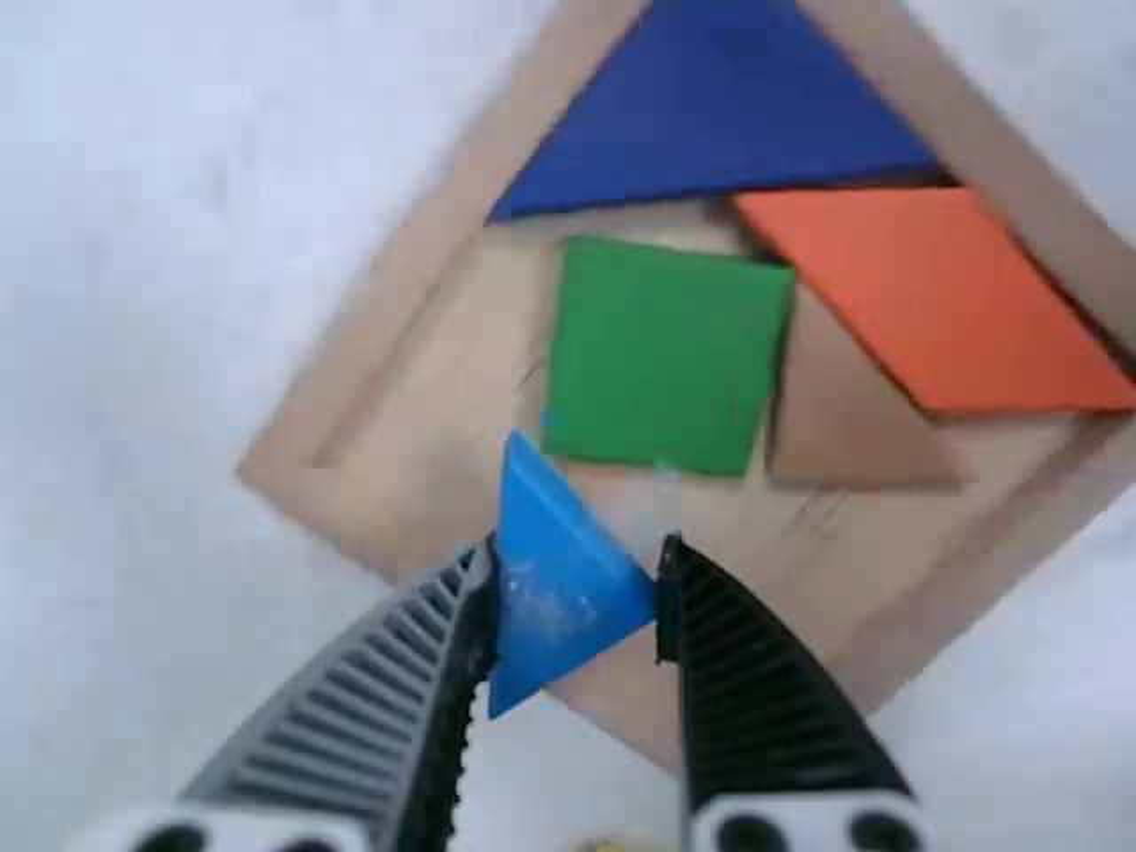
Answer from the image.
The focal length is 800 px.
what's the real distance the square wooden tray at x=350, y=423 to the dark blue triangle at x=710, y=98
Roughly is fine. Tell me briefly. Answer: 81 millimeters or so.
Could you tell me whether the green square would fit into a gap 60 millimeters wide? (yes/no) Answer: Yes.
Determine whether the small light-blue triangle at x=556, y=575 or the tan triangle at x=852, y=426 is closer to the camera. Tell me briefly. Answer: The closer one is the small light-blue triangle.
